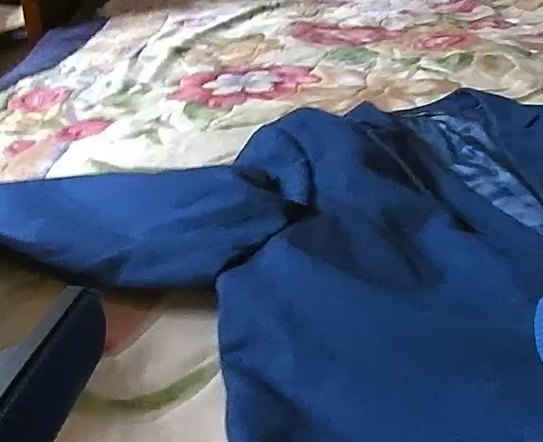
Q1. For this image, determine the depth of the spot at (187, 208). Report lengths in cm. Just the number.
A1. 36.2

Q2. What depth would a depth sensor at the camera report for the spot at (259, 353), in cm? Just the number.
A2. 27.1

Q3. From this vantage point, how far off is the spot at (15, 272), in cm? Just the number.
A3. 35.7

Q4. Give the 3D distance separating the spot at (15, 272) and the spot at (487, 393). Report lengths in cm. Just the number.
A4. 32.6

